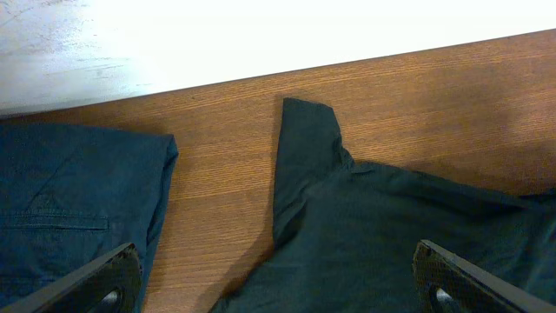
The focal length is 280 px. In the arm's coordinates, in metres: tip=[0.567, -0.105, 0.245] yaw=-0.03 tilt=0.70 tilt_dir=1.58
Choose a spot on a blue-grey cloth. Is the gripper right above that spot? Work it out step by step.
Blue-grey cloth: at (85, 175)
Where the gripper would land: (285, 234)
Error right in the image ≈ -0.227 m
Error up in the image ≈ 0.064 m
Image right, in the arm's axes = (cos(yaw), sin(yaw)) = (cos(-0.03), sin(-0.03)) = (1.000, -0.030)
Image up, in the arm's axes = (-sin(yaw), cos(yaw)) = (0.030, 1.000)
Move = error right · image right + error up · image up = -0.227 · (1.000, -0.030) + 0.064 · (0.030, 1.000) = (-0.225, 0.071) m
Goal = tip + move = (0.567, -0.105) + (-0.225, 0.071) = (0.342, -0.034) m
Distance to move = √((-0.225)² + 0.071²) = 0.236 m
Lined up (within 0.02 m)? 0.236 ≥ 0.02, so no
